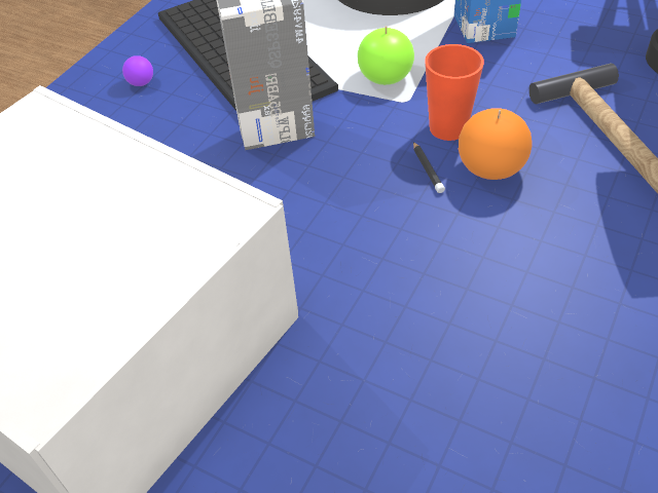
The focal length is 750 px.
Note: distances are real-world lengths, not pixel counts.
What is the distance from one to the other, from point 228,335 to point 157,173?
156 mm

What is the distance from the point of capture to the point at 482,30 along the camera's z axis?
1022 mm

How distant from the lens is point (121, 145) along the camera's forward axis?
0.69m

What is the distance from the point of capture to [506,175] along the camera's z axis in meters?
0.82

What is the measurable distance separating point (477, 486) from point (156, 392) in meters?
0.27

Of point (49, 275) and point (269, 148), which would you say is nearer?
point (49, 275)

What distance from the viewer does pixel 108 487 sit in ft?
1.90

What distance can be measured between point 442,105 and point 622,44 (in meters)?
0.33

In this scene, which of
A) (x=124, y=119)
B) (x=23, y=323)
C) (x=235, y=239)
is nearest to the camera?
(x=23, y=323)

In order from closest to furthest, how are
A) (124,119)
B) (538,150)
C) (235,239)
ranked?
(235,239) → (538,150) → (124,119)

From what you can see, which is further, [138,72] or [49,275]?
[138,72]

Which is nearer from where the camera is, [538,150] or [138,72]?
[538,150]

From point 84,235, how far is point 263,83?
31.8cm

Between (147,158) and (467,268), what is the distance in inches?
13.27

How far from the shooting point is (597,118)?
2.923ft

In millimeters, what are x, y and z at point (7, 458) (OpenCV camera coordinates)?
(-255, 168, 593)

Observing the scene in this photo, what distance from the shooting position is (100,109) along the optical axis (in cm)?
98.1

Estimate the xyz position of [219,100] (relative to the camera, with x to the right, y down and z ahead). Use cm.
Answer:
(-14.3, -19.2, 98.1)

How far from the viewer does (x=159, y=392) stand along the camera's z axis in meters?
0.58

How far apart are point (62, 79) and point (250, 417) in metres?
0.60

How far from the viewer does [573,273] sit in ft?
2.50

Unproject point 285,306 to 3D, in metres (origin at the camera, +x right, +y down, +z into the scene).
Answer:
(-0.041, 0.057, 0.708)

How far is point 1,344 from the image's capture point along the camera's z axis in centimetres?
54.6
